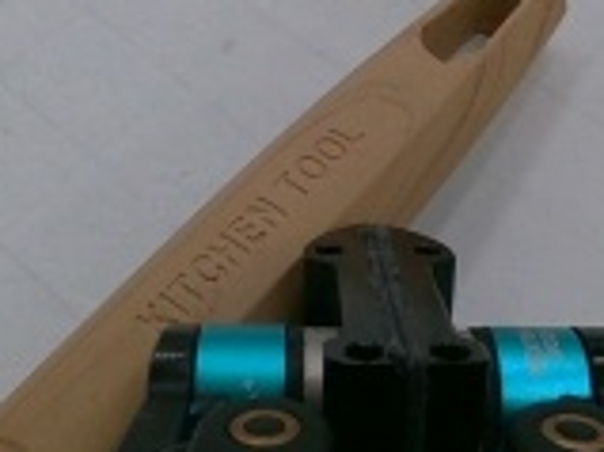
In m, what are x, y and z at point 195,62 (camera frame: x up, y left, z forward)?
(0.027, 0.018, 0.139)

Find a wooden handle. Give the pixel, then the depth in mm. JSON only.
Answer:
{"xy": [248, 241], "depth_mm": 95}

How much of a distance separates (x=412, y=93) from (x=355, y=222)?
0.02 metres

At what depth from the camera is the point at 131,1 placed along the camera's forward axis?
14.5 centimetres

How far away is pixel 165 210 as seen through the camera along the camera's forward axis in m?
0.12

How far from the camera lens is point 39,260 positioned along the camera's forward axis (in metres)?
0.12

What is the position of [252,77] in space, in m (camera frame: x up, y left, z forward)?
(0.024, 0.008, 0.137)

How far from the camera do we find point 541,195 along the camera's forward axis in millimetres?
128

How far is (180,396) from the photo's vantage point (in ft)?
0.25

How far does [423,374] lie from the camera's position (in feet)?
0.24

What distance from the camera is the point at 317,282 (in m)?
0.09

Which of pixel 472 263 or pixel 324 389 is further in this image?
pixel 472 263

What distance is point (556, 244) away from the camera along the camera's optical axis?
0.406 ft

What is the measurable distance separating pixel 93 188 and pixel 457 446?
75 millimetres

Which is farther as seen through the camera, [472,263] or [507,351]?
[472,263]

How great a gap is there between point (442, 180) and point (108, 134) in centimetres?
5.3
